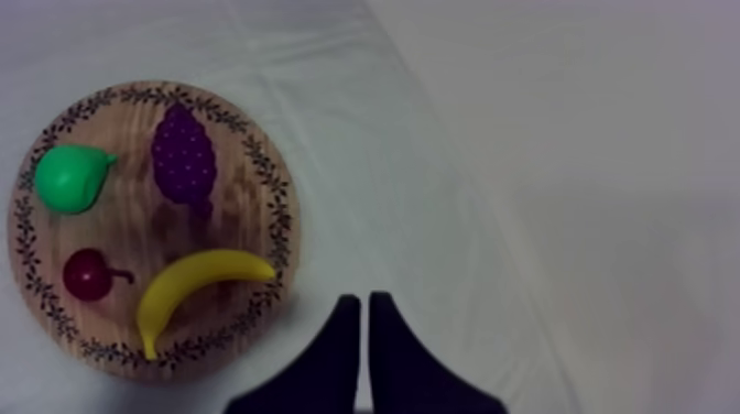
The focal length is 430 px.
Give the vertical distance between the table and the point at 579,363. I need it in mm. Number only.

26

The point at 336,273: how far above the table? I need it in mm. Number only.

0

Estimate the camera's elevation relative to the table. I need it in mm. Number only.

422

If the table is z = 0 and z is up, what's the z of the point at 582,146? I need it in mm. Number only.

151

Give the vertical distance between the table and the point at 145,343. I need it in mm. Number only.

17

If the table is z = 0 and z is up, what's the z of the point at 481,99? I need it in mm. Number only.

58

